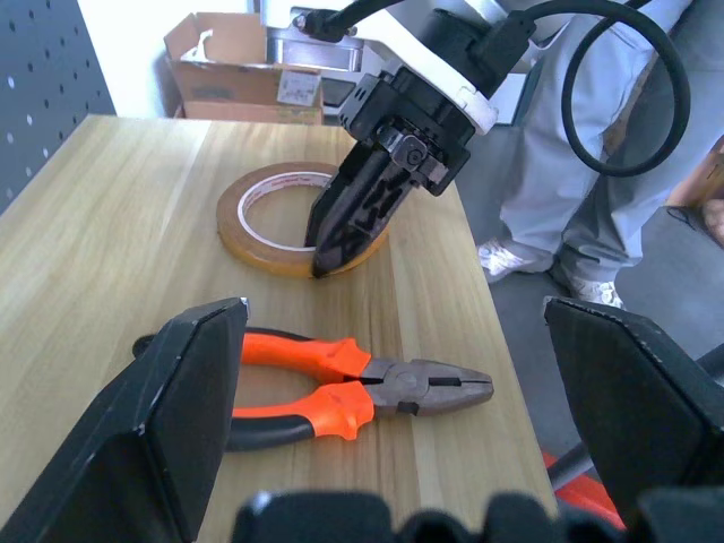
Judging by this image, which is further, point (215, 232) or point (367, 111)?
point (215, 232)

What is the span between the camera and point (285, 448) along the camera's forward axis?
0.183 metres

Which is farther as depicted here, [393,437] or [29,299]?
[29,299]

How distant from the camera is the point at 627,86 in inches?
31.68

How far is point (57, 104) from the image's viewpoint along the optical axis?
0.357 metres

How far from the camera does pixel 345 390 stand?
0.584 ft

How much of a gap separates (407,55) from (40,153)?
28.6 centimetres

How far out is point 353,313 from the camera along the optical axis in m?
0.235

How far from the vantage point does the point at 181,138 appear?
35.2 cm

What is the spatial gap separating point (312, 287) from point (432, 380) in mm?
89

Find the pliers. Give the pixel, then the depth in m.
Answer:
(339, 390), 0.178 m

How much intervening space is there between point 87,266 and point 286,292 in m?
0.114

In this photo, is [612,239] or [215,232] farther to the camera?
[612,239]

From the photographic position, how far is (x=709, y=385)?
66mm

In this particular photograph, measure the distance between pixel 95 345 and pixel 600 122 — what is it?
91.8cm

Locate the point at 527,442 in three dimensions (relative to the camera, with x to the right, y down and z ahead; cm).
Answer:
(7.1, 7.3, 19.1)

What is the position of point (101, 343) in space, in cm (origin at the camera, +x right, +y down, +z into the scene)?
(-12.6, 3.3, 21.4)

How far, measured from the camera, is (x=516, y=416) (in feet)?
0.653
